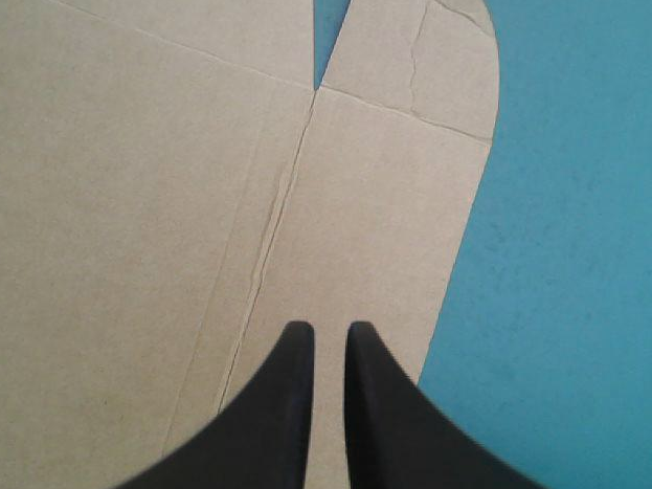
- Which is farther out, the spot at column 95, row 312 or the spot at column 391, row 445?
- the spot at column 95, row 312
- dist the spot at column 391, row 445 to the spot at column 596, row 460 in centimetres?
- 28.5 cm
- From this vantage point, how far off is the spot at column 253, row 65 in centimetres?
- 27.2 cm
